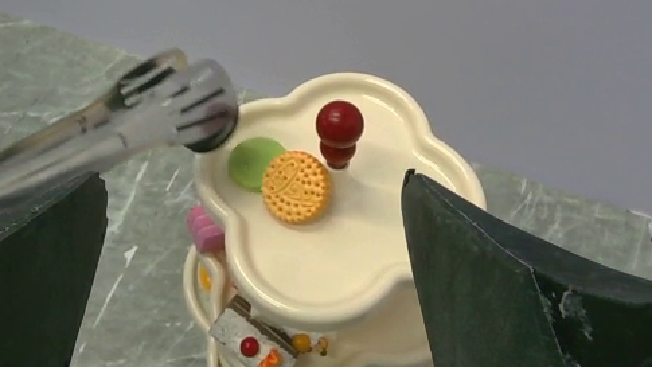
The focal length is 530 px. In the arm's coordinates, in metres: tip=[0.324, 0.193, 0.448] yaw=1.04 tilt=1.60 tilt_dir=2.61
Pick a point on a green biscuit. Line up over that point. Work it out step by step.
Green biscuit: pixel (252, 156)
Going straight down, the gripper lands: below the picture
Gap right in the picture ≈ 0.004 m
Gap up in the picture ≈ 0.151 m
Picture right, in the arm's axes = (cos(yaw), sin(yaw)) = (cos(1.04), sin(1.04)) = (0.506, 0.862)
Picture up, in the arm's axes = (-sin(yaw), cos(yaw)) = (-0.862, 0.506)
Move = gap right × picture right + gap up × picture up = 0.004 × (0.506, 0.862) + 0.151 × (-0.862, 0.506) = (-0.128, 0.080) m
New position = tip + move = (0.324, 0.193) + (-0.128, 0.080) = (0.196, 0.273) m
Length of the move = √((-0.128)² + 0.080²) = 0.151 m
Lined up before moving (within 0.02 m)? 0.151 ≥ 0.02, so no
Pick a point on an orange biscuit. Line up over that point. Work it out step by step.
Orange biscuit: pixel (296, 182)
Going straight down, the gripper lands: below the picture
Gap right in the picture ≈ 0.033 m
Gap up in the picture ≈ 0.117 m
Picture right, in the arm's axes = (cos(yaw), sin(yaw)) = (cos(1.04), sin(1.04)) = (0.506, 0.862)
Picture up, in the arm's axes = (-sin(yaw), cos(yaw)) = (-0.862, 0.506)
Move = gap right × picture right + gap up × picture up = 0.033 × (0.506, 0.862) + 0.117 × (-0.862, 0.506) = (-0.084, 0.088) m
New position = tip + move = (0.324, 0.193) + (-0.084, 0.088) = (0.240, 0.281) m
Length of the move = √((-0.084)² + 0.088²) = 0.122 m
Lined up before moving (within 0.02 m)? 0.122 ≥ 0.02, so no
